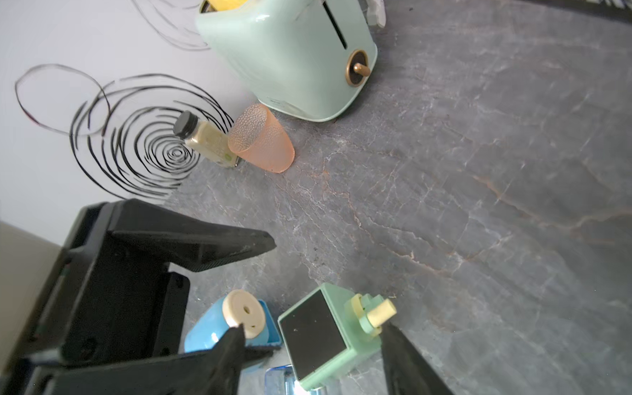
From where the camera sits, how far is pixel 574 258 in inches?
7.02

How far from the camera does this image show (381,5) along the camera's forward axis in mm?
333

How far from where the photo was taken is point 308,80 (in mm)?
287

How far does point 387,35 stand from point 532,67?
0.194 meters

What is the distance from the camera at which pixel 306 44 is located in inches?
10.06

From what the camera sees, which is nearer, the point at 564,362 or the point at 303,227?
the point at 564,362

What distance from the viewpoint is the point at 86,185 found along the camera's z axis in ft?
1.684

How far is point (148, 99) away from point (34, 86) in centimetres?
15.4

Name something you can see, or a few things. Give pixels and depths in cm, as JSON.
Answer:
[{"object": "green pencil sharpener", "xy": [311, 339], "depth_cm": 17.5}]

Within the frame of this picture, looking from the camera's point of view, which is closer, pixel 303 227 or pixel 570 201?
pixel 570 201

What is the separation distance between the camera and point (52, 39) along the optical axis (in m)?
0.365

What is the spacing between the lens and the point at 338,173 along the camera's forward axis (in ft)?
1.045

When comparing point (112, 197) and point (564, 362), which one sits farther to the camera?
point (112, 197)

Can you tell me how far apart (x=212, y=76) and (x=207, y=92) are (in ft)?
0.110

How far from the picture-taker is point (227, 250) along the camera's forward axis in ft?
0.464

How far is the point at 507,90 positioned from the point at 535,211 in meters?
0.122

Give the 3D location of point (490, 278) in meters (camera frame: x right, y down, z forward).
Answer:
(0.145, 0.063, 0.198)

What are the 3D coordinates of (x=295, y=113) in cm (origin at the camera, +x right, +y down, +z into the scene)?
(-3.3, -12.0, 36.9)
